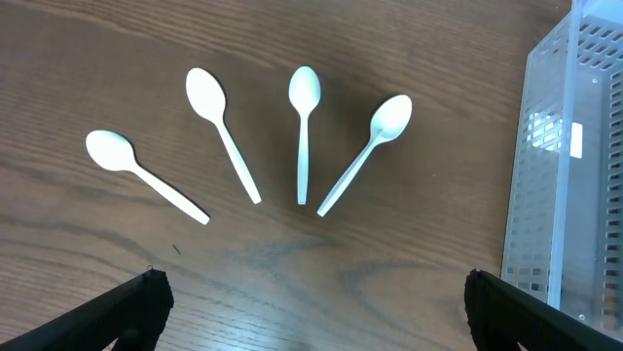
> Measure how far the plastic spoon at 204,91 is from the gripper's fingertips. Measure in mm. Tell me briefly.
Roughly 314 mm.
